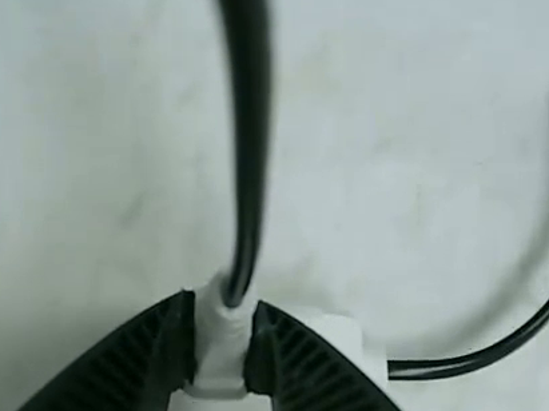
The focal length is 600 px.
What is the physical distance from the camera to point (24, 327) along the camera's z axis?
0.156 m

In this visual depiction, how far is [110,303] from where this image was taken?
16.1cm

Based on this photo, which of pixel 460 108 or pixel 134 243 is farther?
pixel 460 108

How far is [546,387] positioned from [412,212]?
5.8 cm

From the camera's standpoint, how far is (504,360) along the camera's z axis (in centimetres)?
16.6

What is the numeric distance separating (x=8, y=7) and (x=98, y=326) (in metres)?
0.114

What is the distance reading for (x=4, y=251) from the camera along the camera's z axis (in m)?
0.164

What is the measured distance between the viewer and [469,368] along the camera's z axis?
0.163 meters

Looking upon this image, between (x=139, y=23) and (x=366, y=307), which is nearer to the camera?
(x=366, y=307)

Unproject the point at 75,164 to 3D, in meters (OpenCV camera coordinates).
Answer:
(-0.059, -0.012, 0.177)

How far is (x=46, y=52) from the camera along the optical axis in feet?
0.632

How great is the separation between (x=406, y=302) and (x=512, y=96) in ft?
0.256

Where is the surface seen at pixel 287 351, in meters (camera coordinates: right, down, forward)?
(0.003, 0.027, 0.113)

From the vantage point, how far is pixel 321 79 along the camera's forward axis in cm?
19.7

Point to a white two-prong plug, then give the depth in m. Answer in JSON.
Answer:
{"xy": [217, 360], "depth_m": 0.126}

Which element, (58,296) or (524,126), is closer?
(58,296)

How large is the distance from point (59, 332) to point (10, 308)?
0.60 inches

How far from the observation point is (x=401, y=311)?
0.168m
